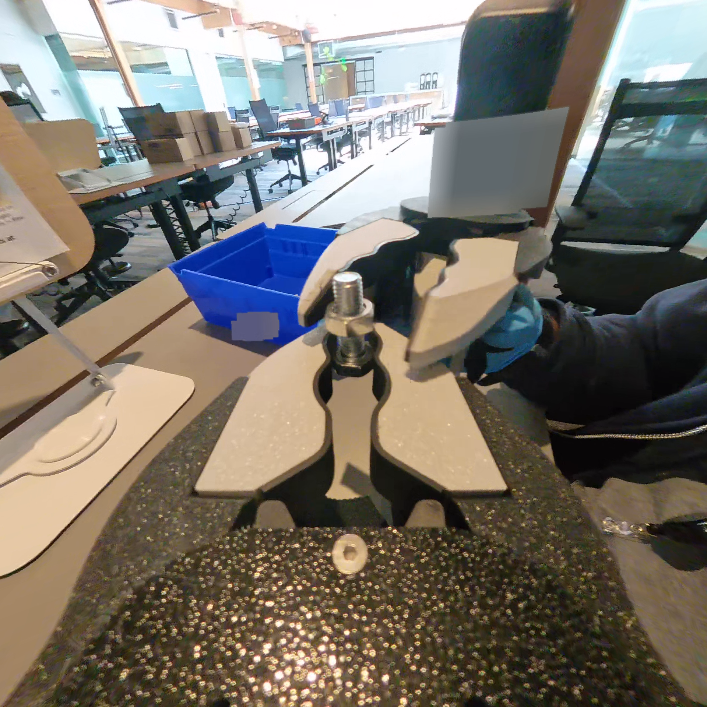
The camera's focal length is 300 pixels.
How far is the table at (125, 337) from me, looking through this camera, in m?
The camera is 0.481 m from the table at (125, 337).

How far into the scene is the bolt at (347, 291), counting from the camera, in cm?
Approximately 9.6 cm.

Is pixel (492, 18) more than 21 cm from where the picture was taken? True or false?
False.

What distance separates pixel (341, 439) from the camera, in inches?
12.3 in from the camera.

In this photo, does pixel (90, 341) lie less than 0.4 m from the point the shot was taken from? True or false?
False.

